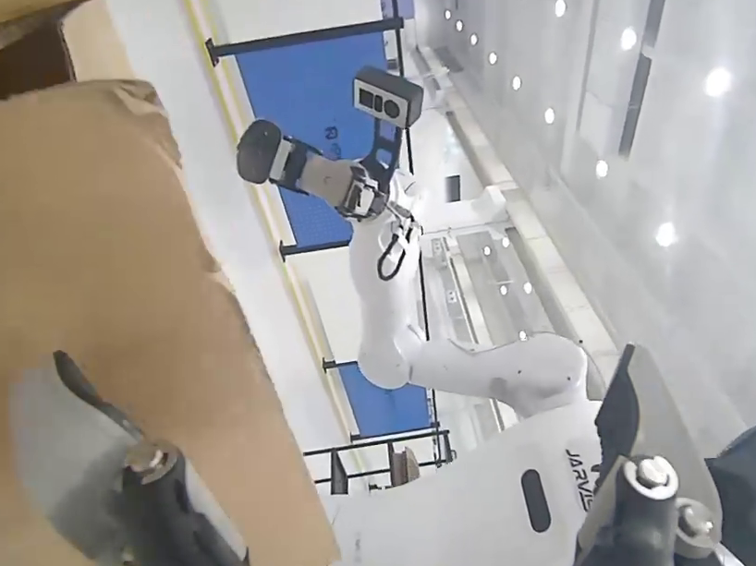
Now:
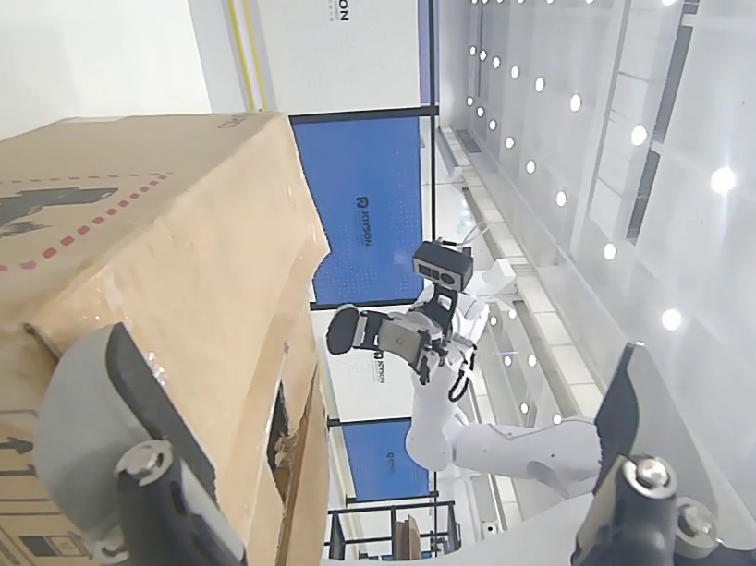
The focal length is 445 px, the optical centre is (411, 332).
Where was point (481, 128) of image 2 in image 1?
[461, 44]
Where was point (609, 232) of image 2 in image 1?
[600, 148]
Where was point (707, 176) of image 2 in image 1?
[700, 79]
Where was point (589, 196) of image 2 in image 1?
[578, 110]
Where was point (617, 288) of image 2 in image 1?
[610, 208]
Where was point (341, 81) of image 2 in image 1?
out of view
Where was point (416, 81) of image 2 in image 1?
out of view
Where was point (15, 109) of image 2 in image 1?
out of view
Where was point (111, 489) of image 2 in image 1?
on the gripper
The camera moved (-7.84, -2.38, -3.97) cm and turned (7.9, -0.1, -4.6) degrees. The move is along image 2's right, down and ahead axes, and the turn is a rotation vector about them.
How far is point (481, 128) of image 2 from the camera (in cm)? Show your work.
Match in image 1: (461, 44)
Lens distortion: small
Corrected for the turn = (461, 44) rotated by (-7.9, 0.1, 4.6) degrees = (477, 129)
Shift in x = 477 − 481 = -4 px, too small to triangulate
Estimated depth ≈ 783.7 cm
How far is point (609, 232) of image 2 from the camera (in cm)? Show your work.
Match in image 1: (600, 148)
Lens distortion: small
Corrected for the turn = (600, 148) rotated by (-7.9, 0.1, 4.6) degrees = (604, 231)
Shift in x = 604 − 609 = -5 px, too small to triangulate
Estimated depth ≈ 582.7 cm
